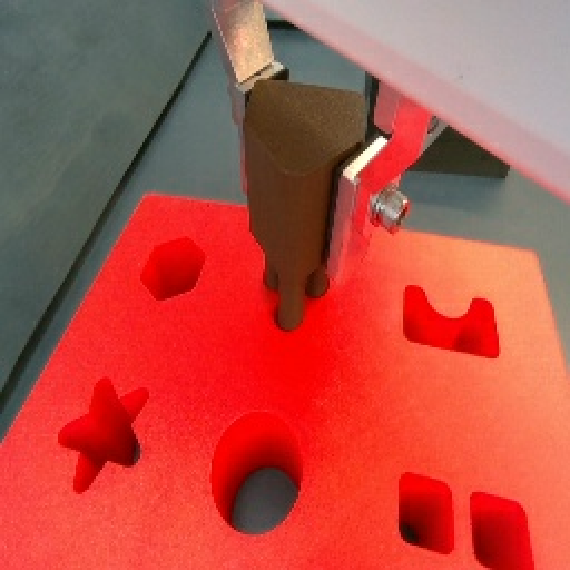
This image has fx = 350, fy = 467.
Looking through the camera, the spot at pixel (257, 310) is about 16.7 cm away.
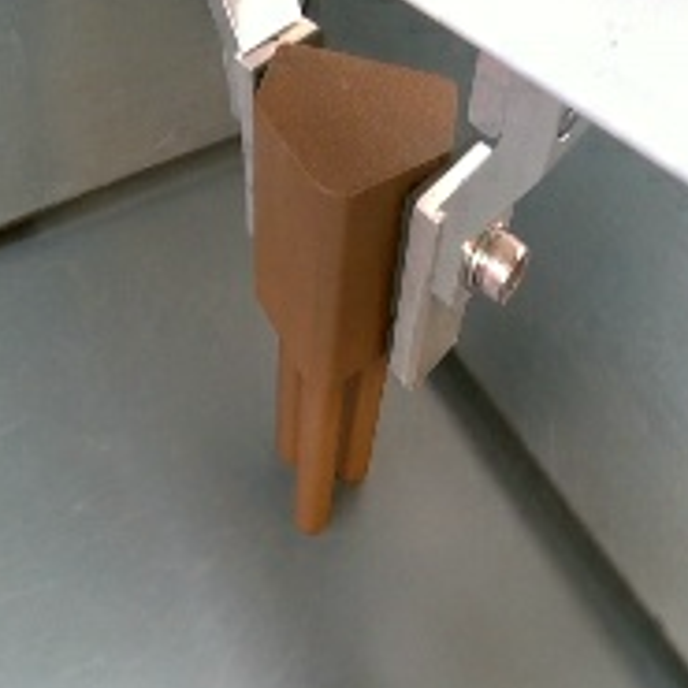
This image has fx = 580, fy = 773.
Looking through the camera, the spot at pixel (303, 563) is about 17.5 cm away.
